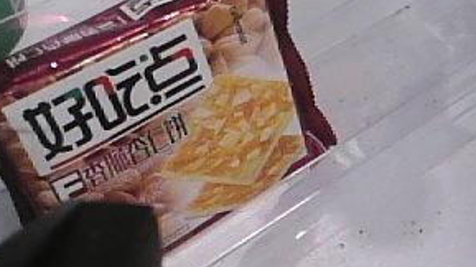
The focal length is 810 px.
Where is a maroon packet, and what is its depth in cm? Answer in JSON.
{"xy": [172, 103], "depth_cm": 34.1}
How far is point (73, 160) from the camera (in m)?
0.324
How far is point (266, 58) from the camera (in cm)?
36.4
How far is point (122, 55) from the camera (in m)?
0.320
